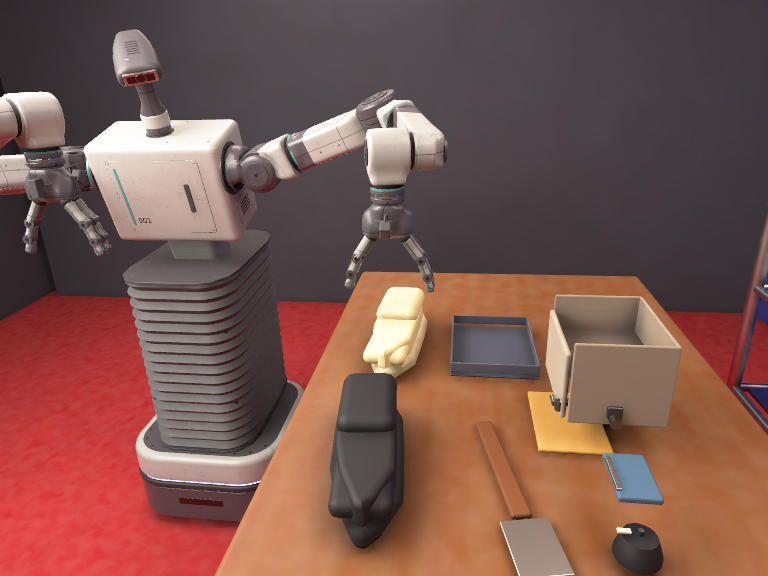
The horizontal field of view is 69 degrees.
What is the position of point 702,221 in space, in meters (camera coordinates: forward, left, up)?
(2.891, -1.654, 0.345)

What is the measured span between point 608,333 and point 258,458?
3.712ft

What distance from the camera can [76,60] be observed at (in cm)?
301.1

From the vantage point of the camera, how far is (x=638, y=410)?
28.92 inches

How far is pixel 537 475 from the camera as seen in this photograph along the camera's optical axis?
72.5 centimetres

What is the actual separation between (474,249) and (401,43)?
1137mm

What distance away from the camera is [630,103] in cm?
273.1

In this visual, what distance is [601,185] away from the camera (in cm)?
289.1

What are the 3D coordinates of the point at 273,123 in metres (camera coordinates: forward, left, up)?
(2.997, 0.595, 0.886)

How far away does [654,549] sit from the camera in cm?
56.7

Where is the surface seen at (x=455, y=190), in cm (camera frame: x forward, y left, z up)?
(300.0, -38.5, 52.6)

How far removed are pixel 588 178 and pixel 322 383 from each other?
2.37m

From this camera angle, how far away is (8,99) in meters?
0.91

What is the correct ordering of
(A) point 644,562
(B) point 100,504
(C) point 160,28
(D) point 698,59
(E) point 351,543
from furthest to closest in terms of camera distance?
(C) point 160,28 > (D) point 698,59 > (B) point 100,504 > (E) point 351,543 > (A) point 644,562

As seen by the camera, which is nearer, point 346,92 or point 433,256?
point 346,92

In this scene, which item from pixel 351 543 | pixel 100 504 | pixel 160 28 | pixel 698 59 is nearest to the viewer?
pixel 351 543

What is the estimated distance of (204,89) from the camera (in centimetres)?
297.8

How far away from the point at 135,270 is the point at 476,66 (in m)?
1.98

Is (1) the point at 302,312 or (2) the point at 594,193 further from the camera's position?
(1) the point at 302,312

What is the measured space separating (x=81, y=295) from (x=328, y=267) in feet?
5.40

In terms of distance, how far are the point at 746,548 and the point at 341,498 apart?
1.465 ft

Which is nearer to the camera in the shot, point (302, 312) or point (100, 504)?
point (100, 504)

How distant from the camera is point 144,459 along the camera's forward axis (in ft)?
5.45
